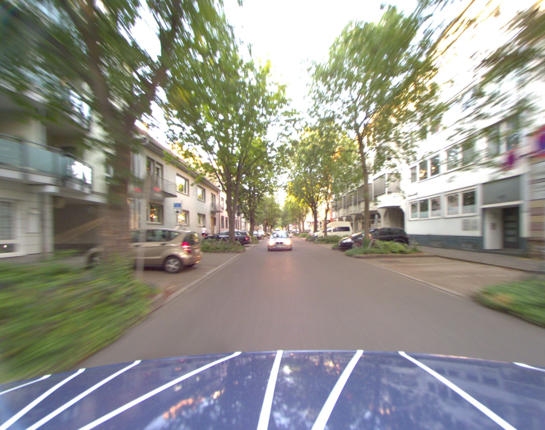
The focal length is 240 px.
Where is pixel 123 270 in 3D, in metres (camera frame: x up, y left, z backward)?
(-1.05, 2.76, -4.45)

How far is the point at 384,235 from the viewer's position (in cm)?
1548

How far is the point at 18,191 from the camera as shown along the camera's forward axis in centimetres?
873

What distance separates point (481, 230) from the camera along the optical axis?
12.2 m

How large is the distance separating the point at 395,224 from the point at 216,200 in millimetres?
24276

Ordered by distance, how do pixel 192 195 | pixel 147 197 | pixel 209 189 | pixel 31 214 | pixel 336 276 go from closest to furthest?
pixel 147 197 < pixel 336 276 < pixel 31 214 < pixel 192 195 < pixel 209 189

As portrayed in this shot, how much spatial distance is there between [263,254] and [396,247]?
26.0 ft

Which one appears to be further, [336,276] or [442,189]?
[442,189]

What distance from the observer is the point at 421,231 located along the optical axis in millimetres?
17427

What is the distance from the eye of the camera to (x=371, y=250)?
1345cm

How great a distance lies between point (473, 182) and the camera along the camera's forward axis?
12.9m

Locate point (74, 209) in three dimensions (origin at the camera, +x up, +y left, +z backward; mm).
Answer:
(269, 12070, -14963)

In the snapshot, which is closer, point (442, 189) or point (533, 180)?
point (533, 180)

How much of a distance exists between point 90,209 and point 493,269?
20.7 meters

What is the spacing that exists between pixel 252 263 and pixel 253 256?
10.00ft

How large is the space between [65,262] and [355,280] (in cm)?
1196

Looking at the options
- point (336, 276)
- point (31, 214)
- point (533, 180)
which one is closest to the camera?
point (533, 180)

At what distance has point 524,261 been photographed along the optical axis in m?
9.70

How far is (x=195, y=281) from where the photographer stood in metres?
7.80

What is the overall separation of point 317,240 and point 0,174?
884 inches

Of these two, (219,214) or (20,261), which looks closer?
(20,261)

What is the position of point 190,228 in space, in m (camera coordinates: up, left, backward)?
(-1.49, 8.40, -24.74)

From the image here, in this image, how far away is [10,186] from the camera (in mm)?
8538
